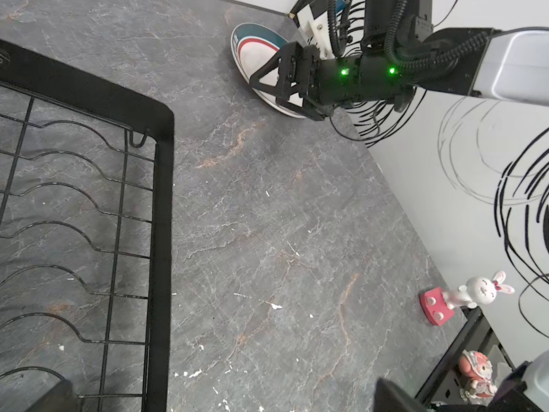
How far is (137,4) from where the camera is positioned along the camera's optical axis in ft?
1.501

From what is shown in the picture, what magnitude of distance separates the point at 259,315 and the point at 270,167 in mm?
210

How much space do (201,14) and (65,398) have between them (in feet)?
1.978

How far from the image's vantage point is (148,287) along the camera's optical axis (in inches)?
10.34

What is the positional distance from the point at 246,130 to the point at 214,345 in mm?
297

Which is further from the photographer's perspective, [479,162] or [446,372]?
[479,162]

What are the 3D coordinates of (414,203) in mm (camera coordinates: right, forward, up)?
(288, 725, 5)

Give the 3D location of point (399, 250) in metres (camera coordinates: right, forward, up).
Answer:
(0.215, 0.603, -0.074)

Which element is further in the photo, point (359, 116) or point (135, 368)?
point (359, 116)

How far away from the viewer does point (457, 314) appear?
0.627 metres

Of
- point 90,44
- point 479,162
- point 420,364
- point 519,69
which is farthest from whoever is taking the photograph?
point 479,162

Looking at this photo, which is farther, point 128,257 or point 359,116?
point 359,116

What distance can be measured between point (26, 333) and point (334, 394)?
0.325 m

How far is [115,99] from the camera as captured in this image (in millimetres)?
294

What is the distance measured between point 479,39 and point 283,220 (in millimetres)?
272

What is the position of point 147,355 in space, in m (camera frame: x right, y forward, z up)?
(-0.103, 0.241, -0.112)

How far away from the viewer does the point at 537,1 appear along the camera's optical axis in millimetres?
566

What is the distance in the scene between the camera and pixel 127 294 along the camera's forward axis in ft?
0.906

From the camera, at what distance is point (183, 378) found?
27.9 cm

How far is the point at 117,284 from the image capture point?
27.4 centimetres

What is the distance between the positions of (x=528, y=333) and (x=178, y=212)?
0.666 metres

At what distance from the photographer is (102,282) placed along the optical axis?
26.6 cm

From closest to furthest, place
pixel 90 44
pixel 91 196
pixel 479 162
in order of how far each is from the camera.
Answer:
pixel 91 196
pixel 90 44
pixel 479 162
